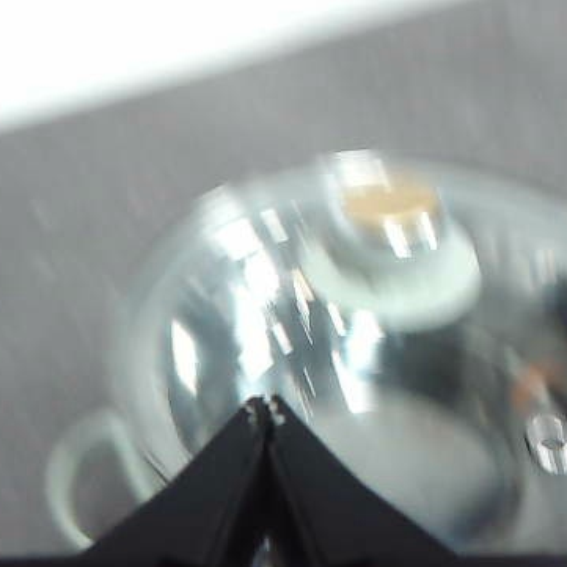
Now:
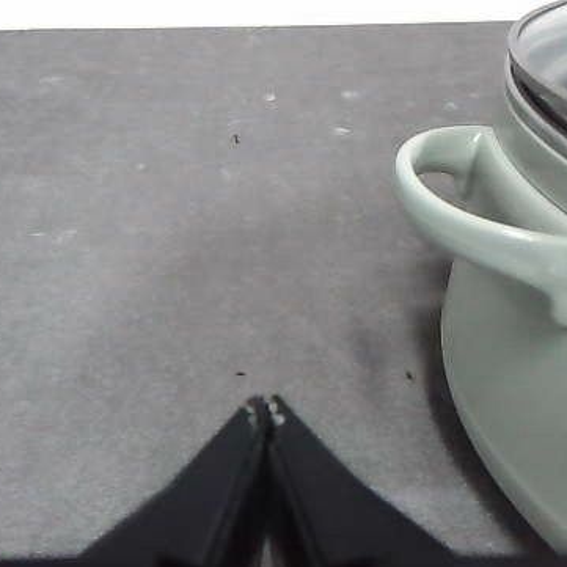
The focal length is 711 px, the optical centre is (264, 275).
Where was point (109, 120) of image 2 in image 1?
out of view
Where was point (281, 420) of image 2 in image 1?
on the gripper
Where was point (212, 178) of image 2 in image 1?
out of view
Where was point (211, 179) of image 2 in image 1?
out of view
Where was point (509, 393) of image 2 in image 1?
out of view
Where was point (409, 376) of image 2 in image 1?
hidden
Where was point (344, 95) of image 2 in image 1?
[42, 224]
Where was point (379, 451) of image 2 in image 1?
out of view
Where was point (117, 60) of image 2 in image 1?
out of view
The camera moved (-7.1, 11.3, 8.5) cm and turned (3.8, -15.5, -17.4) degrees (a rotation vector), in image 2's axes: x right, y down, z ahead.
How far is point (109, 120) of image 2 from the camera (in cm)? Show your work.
In image 1: out of view, so can't triangulate
Depth ≈ 53.6 cm
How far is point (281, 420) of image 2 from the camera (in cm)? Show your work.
In image 1: it moves with the camera, so can't triangulate
Depth ≈ 11.8 cm
